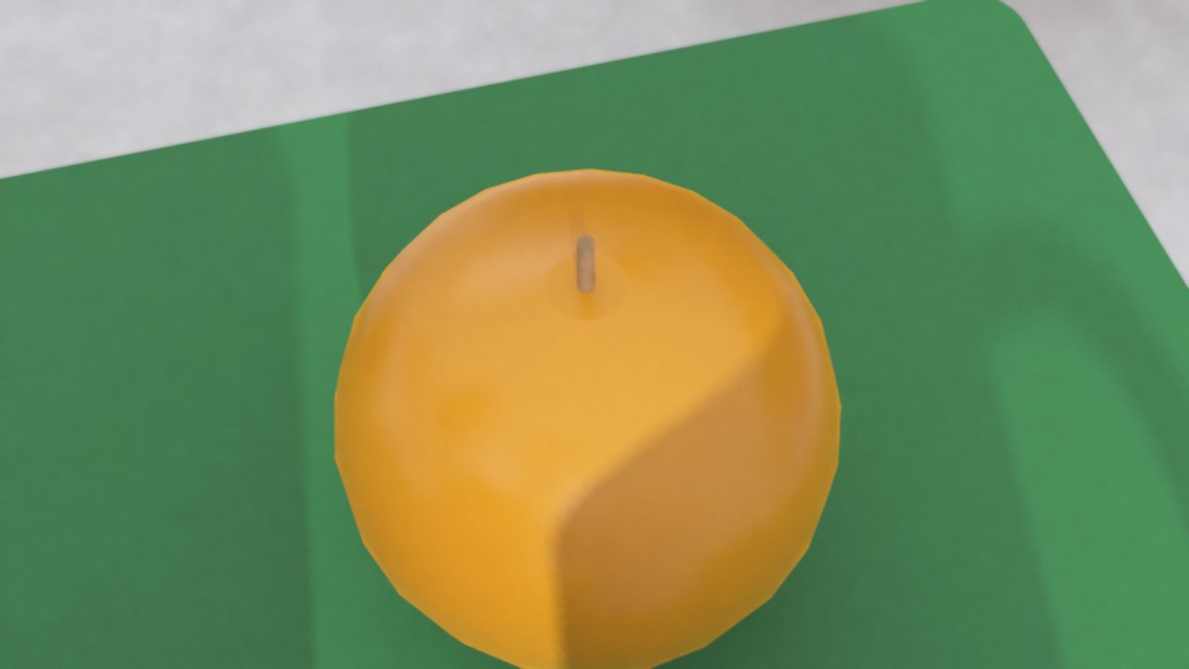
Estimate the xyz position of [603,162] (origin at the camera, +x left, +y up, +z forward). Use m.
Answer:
(-0.002, 0.039, 0.310)

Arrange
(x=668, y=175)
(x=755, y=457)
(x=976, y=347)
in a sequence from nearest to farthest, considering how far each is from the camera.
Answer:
(x=755, y=457) < (x=976, y=347) < (x=668, y=175)

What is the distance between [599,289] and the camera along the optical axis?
0.196 m

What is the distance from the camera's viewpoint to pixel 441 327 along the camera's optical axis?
198mm

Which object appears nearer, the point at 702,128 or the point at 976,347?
the point at 976,347

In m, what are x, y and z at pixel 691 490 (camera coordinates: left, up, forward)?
(-0.014, -0.022, 0.191)

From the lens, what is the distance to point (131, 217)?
30.1 cm

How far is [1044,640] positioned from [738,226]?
0.098 meters

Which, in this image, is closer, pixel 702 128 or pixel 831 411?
pixel 831 411

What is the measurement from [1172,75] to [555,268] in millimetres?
1522

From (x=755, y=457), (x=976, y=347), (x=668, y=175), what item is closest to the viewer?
(x=755, y=457)

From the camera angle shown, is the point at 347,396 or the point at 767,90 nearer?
the point at 347,396

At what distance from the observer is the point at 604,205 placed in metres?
0.208

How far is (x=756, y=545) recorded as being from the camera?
200 mm

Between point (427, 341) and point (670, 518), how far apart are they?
43mm

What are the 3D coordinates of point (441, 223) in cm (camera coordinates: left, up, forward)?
(2.4, 1.8, 21.7)

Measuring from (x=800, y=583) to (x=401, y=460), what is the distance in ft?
0.299

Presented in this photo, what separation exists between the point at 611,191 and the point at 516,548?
0.058 metres

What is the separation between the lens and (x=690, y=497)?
19.1 cm

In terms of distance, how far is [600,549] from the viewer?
0.190 metres

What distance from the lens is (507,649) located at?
208 mm

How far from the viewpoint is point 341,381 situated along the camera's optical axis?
0.215 metres

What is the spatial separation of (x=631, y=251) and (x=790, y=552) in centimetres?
5.2
